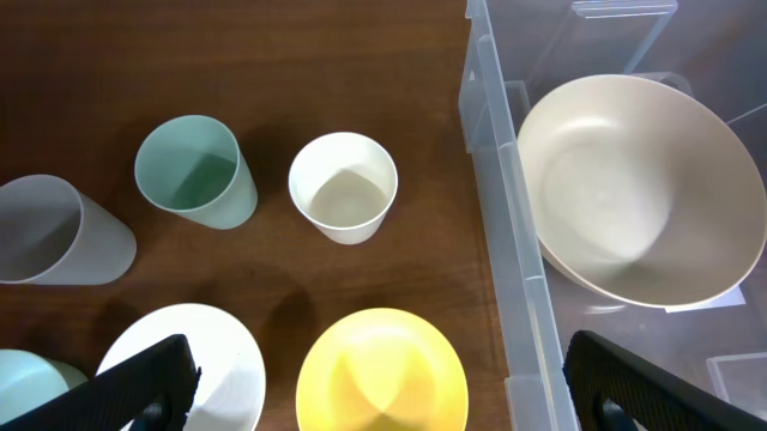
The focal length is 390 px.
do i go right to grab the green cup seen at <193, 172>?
nope

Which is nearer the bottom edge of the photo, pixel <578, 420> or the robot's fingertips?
Pixel <578, 420> is closer to the bottom edge than the robot's fingertips.

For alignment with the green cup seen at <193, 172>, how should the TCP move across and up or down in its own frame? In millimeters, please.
To line the gripper up with the green cup seen at <193, 172> in its own frame, it should move 168mm left and 43mm down.

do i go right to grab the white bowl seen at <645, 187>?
yep

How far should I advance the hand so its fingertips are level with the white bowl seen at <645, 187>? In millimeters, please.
Only counting the approach direction, the white bowl seen at <645, 187> is forward of the fingertip plane by 274mm.

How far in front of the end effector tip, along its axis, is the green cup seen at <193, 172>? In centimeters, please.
Along where the gripper points, the separation between its tips and the green cup seen at <193, 172> is 25.1cm.

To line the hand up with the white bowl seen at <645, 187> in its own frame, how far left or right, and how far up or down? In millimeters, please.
The alignment correction needed for the white bowl seen at <645, 187> in the gripper's own frame is 249mm right and 65mm down.

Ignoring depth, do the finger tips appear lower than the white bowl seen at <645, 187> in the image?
Yep.

